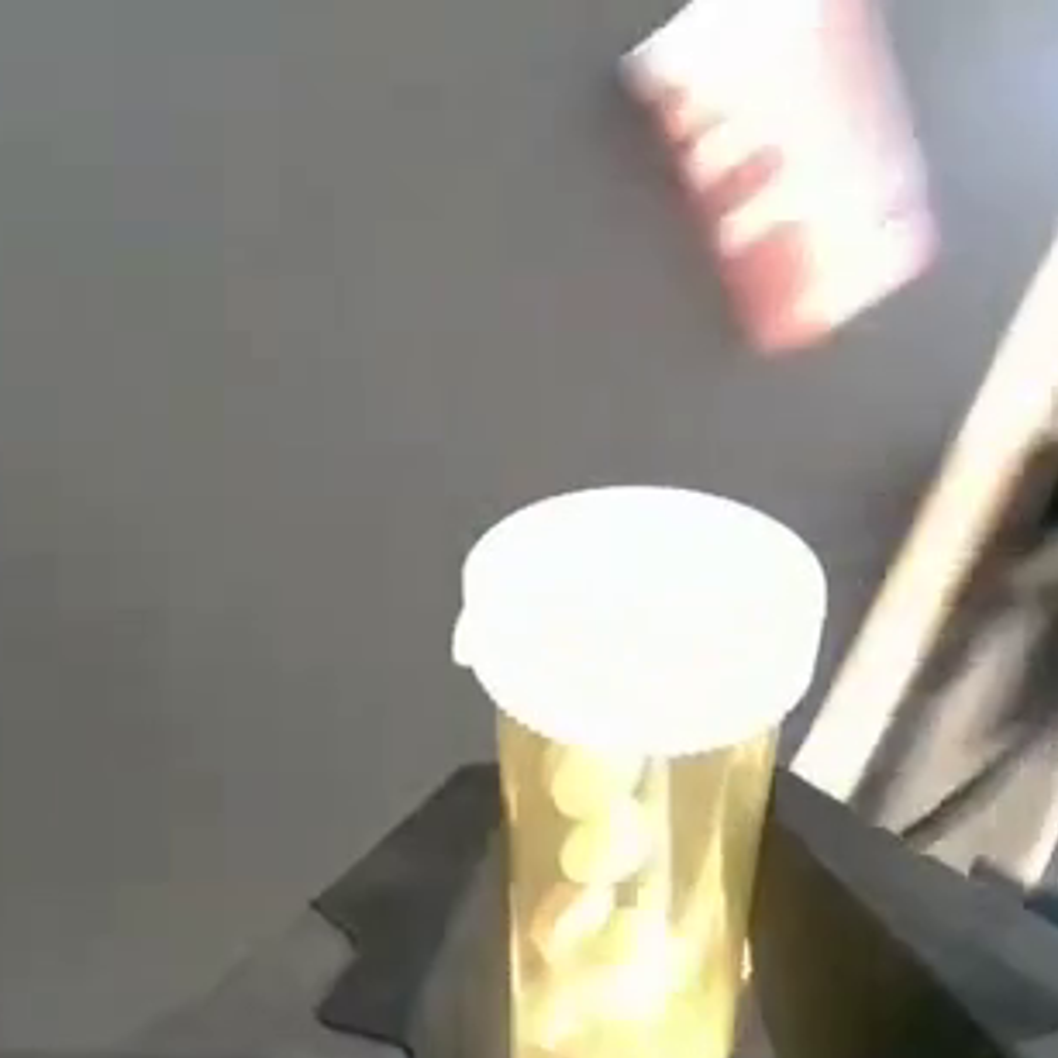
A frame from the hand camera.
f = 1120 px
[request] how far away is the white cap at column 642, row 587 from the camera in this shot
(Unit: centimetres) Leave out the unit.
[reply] 8.8
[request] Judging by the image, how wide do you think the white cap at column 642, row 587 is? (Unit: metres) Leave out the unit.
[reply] 0.027
